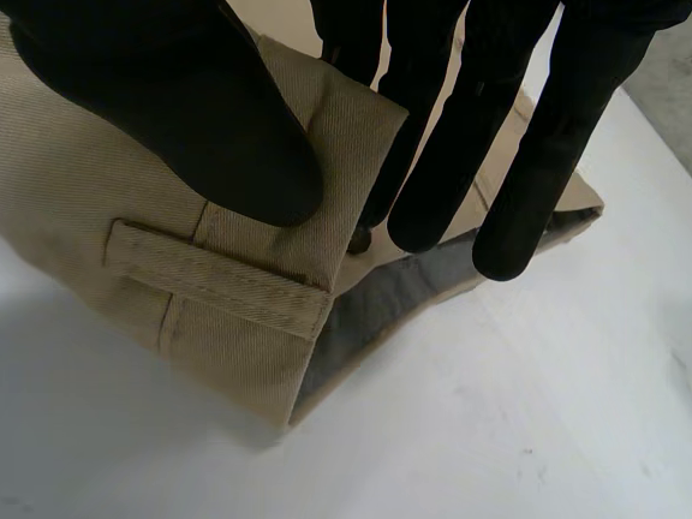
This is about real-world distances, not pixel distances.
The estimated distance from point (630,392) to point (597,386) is 3.3cm.
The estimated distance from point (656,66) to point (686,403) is 48.4cm.
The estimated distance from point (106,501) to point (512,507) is 15.5cm.
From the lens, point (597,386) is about 26.4cm away.
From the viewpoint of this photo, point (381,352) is 19.6cm away.
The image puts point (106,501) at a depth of 12.5cm.
